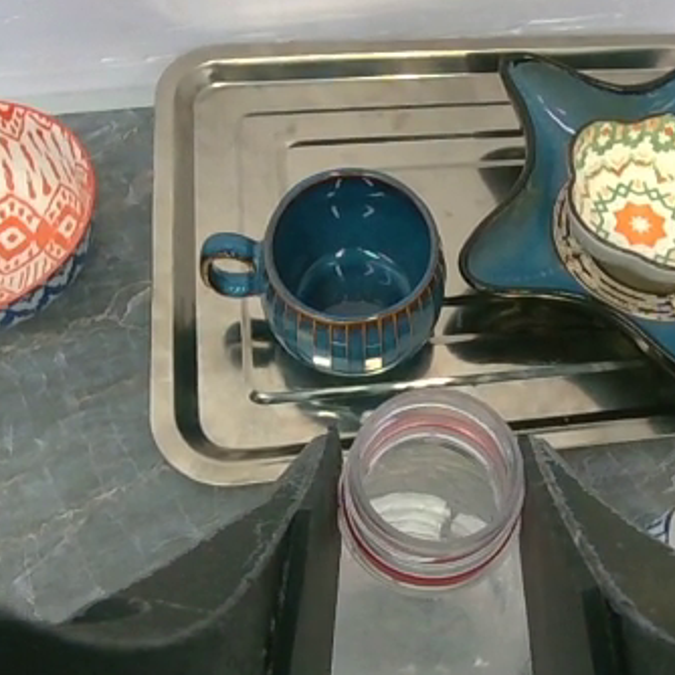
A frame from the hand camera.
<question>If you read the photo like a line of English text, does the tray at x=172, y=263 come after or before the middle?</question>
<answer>before</answer>
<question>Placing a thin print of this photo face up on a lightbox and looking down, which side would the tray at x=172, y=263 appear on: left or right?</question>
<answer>left</answer>
